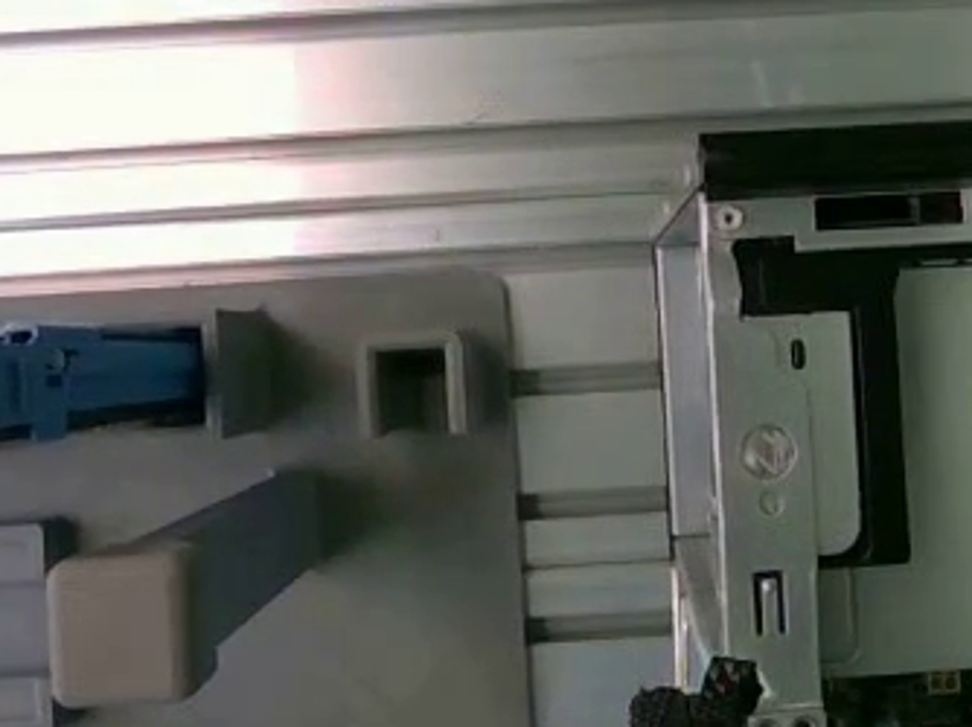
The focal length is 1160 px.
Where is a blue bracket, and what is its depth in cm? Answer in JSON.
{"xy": [16, 379], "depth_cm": 22.2}
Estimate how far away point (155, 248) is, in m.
0.371
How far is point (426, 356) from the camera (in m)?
0.344
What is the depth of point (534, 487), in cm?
37.0
